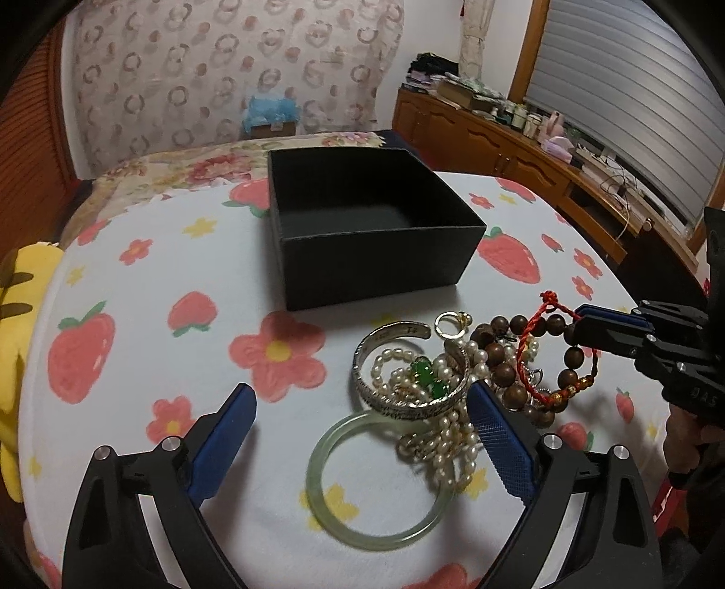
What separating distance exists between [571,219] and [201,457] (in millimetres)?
1503

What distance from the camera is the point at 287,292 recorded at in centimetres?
15.3

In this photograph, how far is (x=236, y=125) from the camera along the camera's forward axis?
4.861 feet

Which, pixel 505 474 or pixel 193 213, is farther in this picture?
pixel 193 213

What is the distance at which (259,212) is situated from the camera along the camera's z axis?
231 mm

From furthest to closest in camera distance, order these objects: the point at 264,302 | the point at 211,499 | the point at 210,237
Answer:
the point at 210,237
the point at 264,302
the point at 211,499

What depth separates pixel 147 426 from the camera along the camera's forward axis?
0.108 m

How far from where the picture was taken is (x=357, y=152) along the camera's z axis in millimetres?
219

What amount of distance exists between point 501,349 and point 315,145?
1.205 metres

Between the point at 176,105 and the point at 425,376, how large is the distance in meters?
2.081

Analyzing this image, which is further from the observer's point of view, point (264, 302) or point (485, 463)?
point (264, 302)

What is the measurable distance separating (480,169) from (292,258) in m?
1.618

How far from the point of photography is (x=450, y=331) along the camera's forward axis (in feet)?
0.586

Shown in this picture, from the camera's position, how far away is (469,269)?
0.729ft

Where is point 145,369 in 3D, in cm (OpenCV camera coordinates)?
(-13.0, 3.7, 12.7)

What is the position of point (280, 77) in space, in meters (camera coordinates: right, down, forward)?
(-0.554, -1.560, 1.343)

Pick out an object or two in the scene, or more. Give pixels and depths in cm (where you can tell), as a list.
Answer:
- jade bangle (376, 480)
- black box (372, 236): 14.0 cm

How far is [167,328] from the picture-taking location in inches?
5.79
